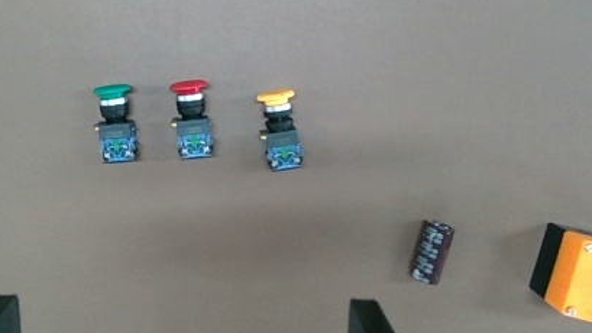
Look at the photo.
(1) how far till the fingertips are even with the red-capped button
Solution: It's 40.6 centimeters.
